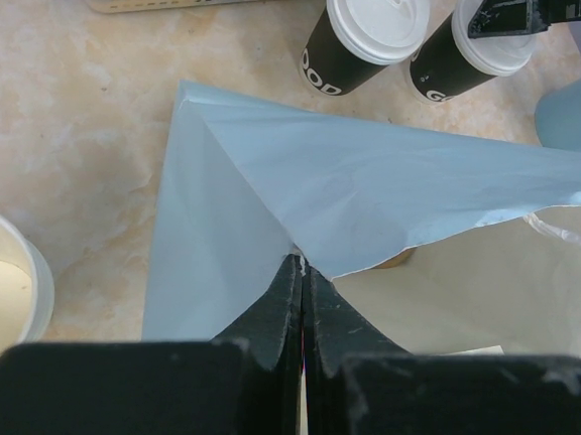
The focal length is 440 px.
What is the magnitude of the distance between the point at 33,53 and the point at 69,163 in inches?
3.83

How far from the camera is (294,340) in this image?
0.08 m

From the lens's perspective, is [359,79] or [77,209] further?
[359,79]

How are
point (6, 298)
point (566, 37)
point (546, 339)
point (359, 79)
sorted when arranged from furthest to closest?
point (566, 37)
point (359, 79)
point (6, 298)
point (546, 339)

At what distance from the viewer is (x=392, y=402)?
3.1 centimetres

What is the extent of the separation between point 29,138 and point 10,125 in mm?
17

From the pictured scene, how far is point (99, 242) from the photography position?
0.35 metres

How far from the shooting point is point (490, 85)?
542mm

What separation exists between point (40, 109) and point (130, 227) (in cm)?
11.8

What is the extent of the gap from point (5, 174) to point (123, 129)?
9.4 centimetres

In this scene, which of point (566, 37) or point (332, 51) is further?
point (566, 37)

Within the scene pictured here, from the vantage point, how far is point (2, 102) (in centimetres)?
34.5

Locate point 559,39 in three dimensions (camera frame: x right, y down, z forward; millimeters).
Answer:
(390, -258, 611)

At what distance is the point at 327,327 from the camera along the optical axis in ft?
0.28

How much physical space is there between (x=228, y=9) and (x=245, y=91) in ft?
0.29

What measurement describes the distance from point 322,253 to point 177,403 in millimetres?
116

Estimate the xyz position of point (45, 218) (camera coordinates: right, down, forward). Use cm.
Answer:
(-18.9, 0.0, 34.1)

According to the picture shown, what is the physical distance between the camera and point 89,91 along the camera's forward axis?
37.0 cm

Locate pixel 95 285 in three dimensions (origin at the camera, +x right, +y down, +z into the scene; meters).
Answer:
(-0.152, 0.053, 0.344)

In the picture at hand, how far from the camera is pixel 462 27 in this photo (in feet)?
1.27

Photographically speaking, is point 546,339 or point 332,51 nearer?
point 546,339

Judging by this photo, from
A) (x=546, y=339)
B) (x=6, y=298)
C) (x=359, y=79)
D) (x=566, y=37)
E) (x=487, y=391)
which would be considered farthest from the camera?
(x=566, y=37)

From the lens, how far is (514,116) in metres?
0.55
